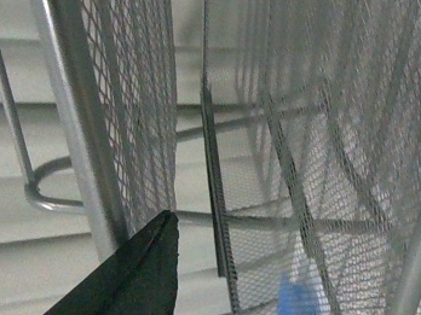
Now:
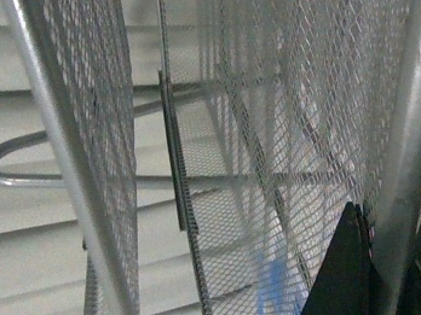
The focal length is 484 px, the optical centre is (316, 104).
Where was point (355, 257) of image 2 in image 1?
on the gripper
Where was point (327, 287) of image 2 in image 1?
on the gripper
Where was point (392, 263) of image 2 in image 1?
on the gripper
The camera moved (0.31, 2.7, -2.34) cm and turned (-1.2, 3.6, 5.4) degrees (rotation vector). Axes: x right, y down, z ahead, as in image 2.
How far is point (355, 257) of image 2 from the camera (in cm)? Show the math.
Match in image 1: it moves with the camera, so can't triangulate
Depth ≈ 7.9 cm
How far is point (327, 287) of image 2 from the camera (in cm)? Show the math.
Match in image 1: it moves with the camera, so can't triangulate
Depth ≈ 7.4 cm
